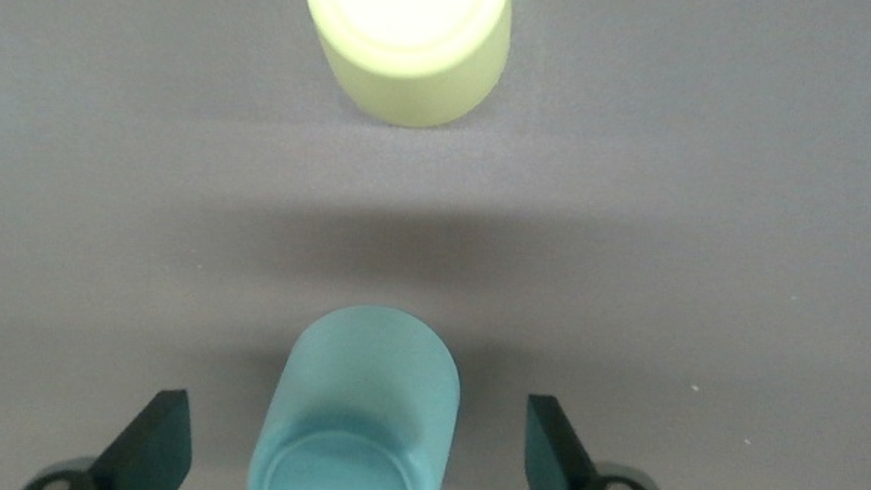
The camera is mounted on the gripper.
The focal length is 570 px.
Query: Along the gripper frame's vertical axis, how far is the blue cup at pixel (354, 446) from where the gripper points?
Result: down 7 mm
Query: Please tell me the depth of the blue cup at pixel (354, 446) as seen from the camera.
A: 219 mm
B: 156 mm
C: 111 mm
D: 307 mm
Result: B
Query: lateral delta fingertips to the blue cup at pixel (354, 446)
Result: left 2 mm
